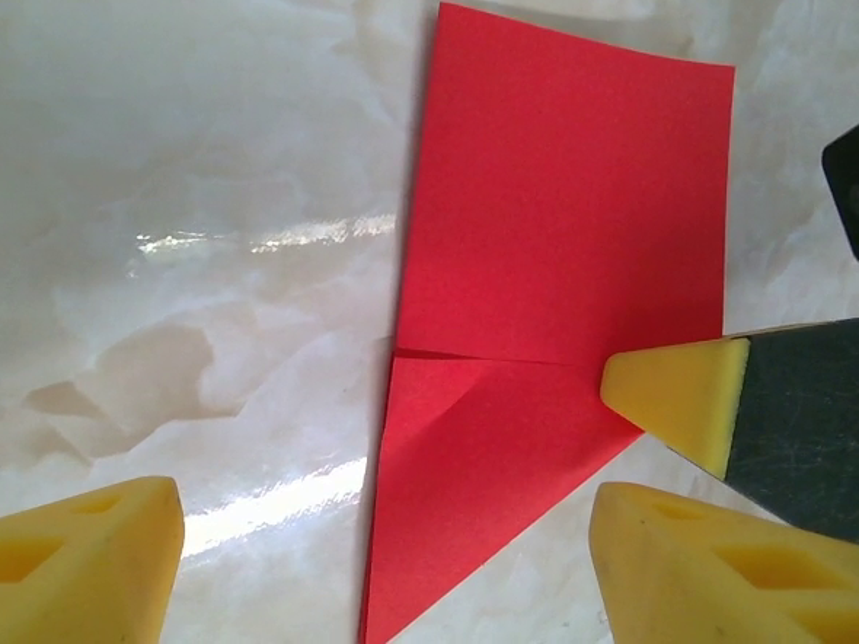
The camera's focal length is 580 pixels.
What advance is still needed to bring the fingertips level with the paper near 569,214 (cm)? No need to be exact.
~11cm
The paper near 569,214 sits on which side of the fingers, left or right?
right
